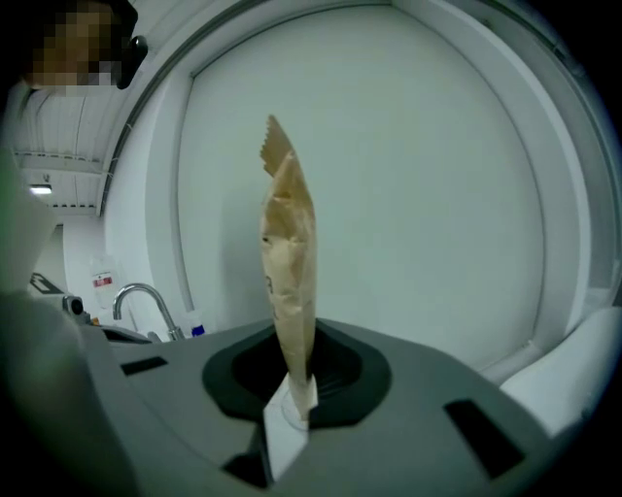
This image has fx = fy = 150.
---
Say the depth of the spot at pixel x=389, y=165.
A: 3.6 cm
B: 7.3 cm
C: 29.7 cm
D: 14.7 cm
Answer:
C
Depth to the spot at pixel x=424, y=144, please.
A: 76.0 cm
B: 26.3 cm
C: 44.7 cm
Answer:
B
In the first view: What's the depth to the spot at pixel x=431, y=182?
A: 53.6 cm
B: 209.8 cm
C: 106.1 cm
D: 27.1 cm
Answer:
D
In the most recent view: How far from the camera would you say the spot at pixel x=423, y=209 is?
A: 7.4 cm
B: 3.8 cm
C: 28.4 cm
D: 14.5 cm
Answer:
C
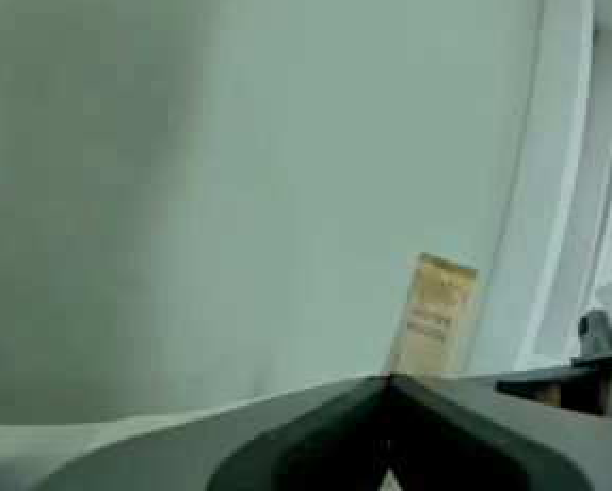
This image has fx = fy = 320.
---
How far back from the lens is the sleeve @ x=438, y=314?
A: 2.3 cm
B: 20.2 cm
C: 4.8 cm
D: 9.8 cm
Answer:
B
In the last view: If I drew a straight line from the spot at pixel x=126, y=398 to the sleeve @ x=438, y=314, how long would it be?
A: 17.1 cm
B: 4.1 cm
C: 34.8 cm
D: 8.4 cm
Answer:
C
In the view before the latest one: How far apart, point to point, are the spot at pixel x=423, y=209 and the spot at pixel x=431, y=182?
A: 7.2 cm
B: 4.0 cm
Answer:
A
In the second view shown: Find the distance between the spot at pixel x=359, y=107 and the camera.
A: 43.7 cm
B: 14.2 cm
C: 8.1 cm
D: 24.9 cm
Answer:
A
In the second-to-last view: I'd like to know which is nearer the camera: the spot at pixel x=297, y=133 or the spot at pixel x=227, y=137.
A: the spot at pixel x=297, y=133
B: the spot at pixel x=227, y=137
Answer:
A
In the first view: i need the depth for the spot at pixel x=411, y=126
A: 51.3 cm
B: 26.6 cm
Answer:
B
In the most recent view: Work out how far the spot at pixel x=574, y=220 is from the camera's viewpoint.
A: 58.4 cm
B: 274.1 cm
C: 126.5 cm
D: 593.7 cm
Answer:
C
